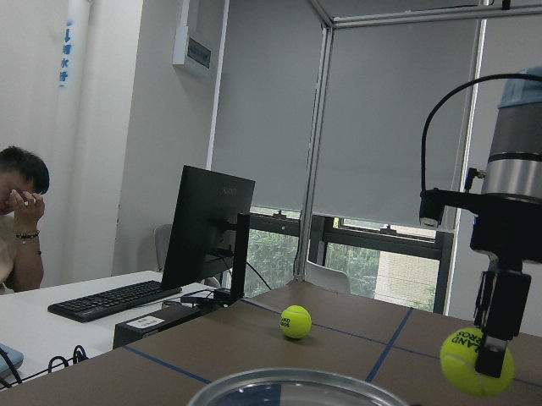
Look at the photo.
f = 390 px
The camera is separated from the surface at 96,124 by 2.31 metres.
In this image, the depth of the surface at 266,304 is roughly 1.07 metres.
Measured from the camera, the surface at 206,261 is 1.14 metres away.
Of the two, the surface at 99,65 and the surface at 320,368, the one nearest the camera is the surface at 320,368.
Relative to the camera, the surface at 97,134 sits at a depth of 2.31 metres.
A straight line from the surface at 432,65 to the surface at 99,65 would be 1.97 metres long.
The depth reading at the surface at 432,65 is 2.34 metres.
